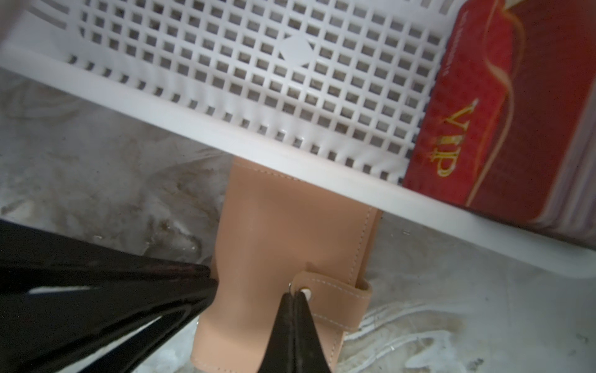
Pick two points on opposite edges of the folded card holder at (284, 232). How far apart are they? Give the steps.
Real span ≈ 7.7 cm
Opposite edges: (213, 263), (370, 297)
Span in pixels = sqrt((370 - 213)^2 + (297 - 263)^2) = 161 px
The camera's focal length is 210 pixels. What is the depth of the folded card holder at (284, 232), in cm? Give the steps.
Depth = focal length * real span / span in pixels = 210 * 7.7 / 161 = 10.0 cm
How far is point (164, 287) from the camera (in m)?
0.081
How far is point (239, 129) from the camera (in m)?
0.072
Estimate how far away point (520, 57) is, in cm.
6.9
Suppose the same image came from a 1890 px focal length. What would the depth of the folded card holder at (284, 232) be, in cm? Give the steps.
Depth = focal length * real span / span in pixels = 1890 * 7.7 / 161 = 90.4 cm
